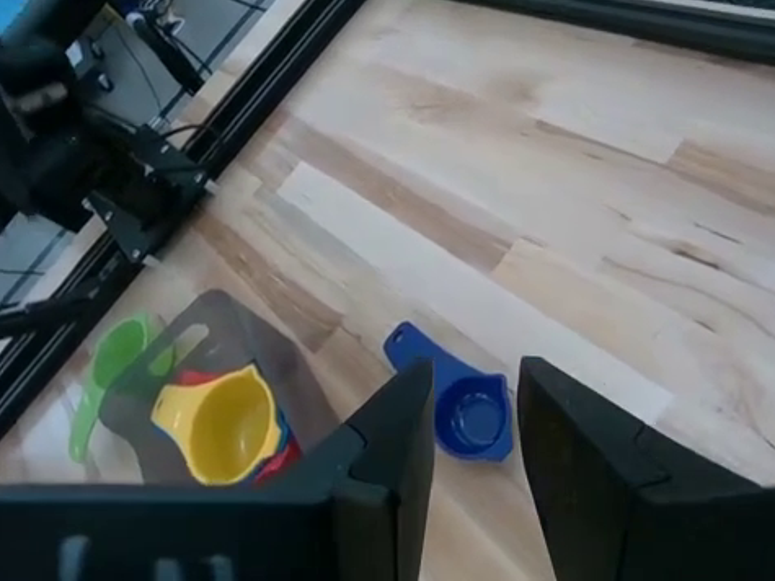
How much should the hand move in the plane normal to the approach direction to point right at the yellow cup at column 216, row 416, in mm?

164 mm left and 161 mm down to line up with the yellow cup at column 216, row 416.

